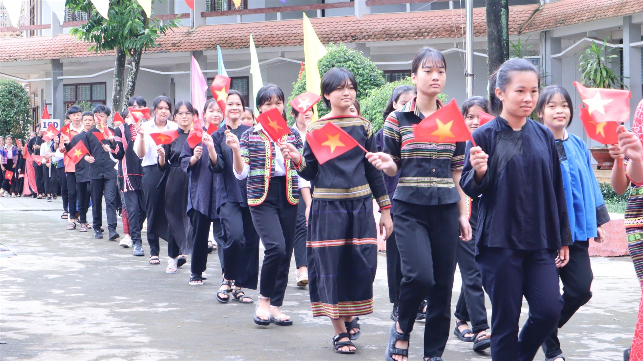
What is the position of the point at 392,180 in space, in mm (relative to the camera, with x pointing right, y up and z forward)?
(514, 4, 5348)

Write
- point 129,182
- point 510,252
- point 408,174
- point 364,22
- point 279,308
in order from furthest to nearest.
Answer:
point 364,22 → point 129,182 → point 279,308 → point 408,174 → point 510,252

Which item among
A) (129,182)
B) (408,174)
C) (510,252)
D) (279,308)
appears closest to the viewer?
(510,252)

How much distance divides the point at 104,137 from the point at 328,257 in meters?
7.12

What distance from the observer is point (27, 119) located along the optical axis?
2561cm

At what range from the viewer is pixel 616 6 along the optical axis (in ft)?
51.5

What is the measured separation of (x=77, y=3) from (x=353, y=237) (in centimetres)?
1106

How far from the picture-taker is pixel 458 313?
493 centimetres

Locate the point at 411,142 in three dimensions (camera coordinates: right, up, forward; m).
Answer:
(0.50, 0.21, 4.12)

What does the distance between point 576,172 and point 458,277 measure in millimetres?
3474

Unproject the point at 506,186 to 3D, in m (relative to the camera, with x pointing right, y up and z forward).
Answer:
(0.84, -0.03, 3.36)

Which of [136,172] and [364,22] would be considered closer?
[136,172]

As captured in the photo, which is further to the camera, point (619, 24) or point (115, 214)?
point (619, 24)

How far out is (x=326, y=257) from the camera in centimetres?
449

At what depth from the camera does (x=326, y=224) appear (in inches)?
176

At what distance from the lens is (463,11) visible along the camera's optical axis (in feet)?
63.4

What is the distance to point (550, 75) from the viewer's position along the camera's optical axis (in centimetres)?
1755

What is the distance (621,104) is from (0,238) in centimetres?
944

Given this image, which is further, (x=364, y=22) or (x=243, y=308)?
(x=364, y=22)

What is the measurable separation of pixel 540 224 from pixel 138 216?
21.9 ft

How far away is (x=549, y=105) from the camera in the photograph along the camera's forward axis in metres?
4.06

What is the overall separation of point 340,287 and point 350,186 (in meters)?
0.62

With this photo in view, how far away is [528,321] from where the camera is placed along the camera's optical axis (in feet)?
11.1
